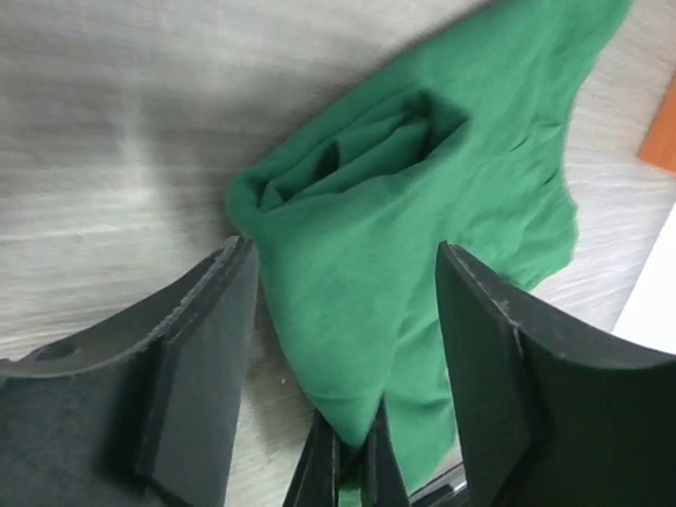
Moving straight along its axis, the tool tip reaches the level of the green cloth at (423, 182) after six centimetres.
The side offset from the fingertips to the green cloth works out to three centimetres to the right.
